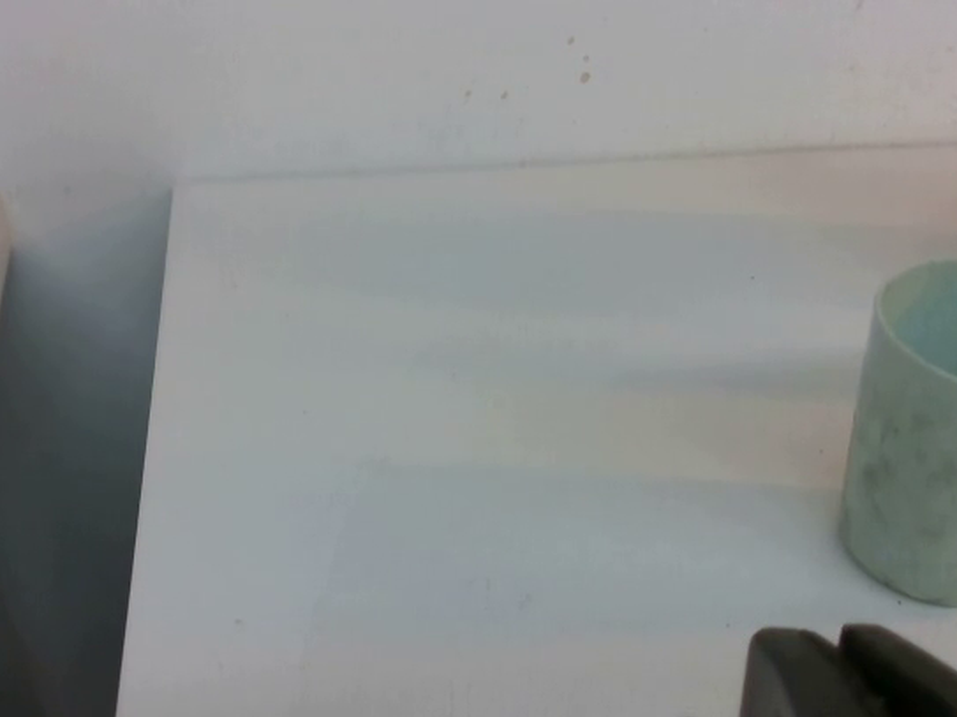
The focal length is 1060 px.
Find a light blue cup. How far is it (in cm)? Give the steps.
Position in the image: (912, 492)
Opposite edges: (910, 270), (910, 596)
Span in the image = 596 − 270 = 326 px
Real span ≈ 10.1 cm
Distance from the camera = focal length × real span ÷ span in the image = 1060 × 10.1 ÷ 326 = 32.8 cm
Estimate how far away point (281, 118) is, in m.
0.60
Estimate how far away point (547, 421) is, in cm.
42.7
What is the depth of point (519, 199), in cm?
58.9
